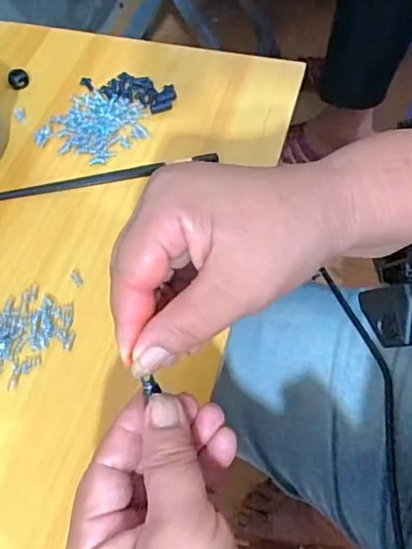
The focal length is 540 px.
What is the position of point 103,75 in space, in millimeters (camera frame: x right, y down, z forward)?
(-90, -174, 463)

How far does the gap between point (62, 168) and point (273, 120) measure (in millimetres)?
174

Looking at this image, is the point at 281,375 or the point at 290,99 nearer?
the point at 281,375

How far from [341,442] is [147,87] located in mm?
319

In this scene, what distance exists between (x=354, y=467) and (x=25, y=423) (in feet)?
0.730

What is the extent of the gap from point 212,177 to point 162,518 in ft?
0.431

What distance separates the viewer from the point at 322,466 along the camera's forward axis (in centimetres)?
40.1

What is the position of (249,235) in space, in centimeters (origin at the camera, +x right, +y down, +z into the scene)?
(1.7, -1.5, 21.2)

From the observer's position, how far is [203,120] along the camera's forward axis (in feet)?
1.449

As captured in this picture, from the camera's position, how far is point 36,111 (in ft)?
1.454

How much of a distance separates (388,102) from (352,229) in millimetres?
751

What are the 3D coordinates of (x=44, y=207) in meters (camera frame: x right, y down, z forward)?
(-0.119, -0.049, 0.389)

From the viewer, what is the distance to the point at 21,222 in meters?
0.380

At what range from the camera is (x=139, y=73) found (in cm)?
46.6

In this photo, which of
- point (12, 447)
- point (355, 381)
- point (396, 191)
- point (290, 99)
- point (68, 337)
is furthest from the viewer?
point (290, 99)

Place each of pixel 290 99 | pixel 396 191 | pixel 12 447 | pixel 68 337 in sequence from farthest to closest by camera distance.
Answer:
pixel 290 99 → pixel 68 337 → pixel 12 447 → pixel 396 191

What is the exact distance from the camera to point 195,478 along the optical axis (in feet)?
0.692

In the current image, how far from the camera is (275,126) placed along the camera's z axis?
1.426 feet

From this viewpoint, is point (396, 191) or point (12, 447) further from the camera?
point (12, 447)

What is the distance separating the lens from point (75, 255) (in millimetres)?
368

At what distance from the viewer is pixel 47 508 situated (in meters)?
0.281

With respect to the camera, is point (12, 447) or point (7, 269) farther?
point (7, 269)

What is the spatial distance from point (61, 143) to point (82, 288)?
13.7 cm
